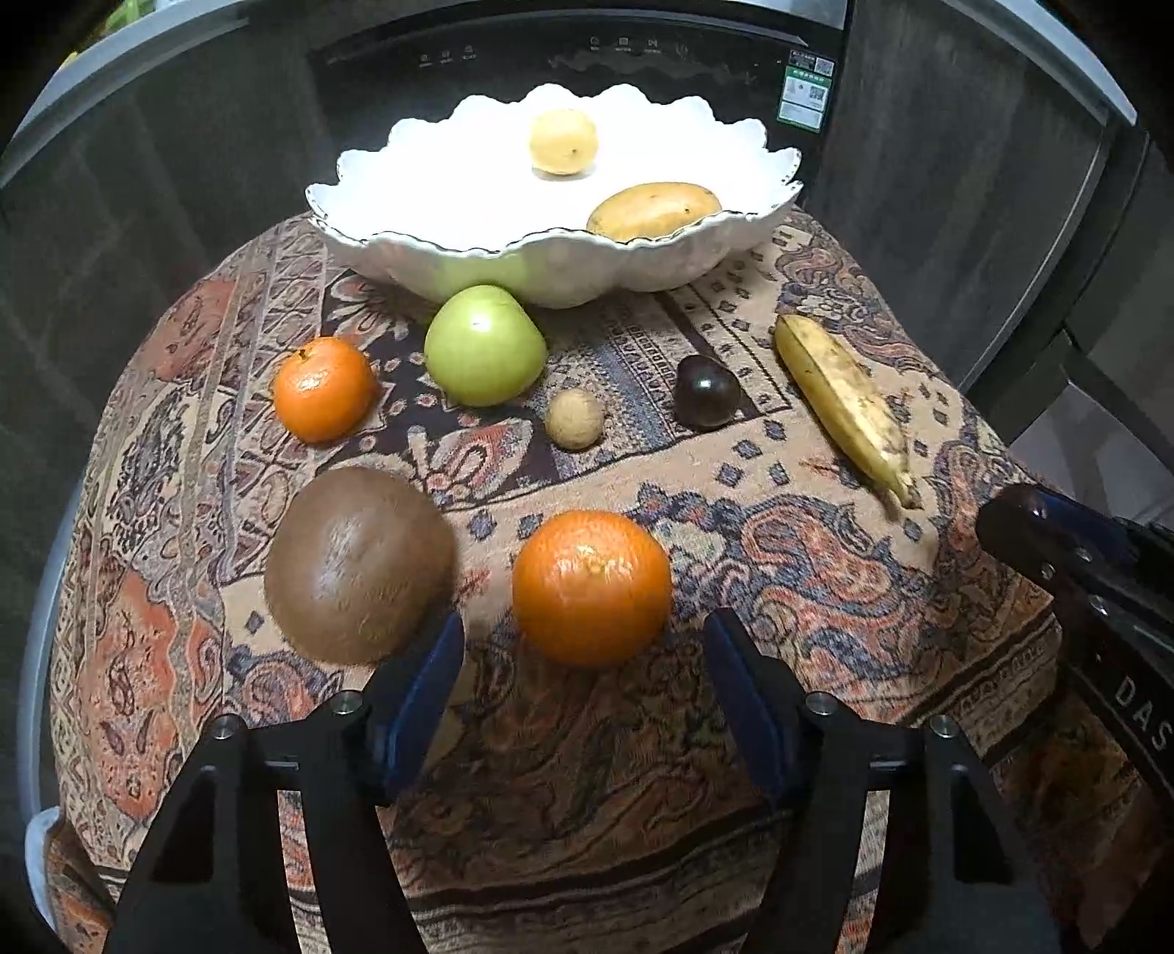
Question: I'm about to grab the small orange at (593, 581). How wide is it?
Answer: 4.3 centimetres.

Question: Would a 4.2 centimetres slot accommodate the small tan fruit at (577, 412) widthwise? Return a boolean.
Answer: True

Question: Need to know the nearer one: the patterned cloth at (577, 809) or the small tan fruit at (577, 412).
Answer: The patterned cloth.

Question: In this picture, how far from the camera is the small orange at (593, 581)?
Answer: 11.4 centimetres.

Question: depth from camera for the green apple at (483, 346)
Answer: 15.4 centimetres.

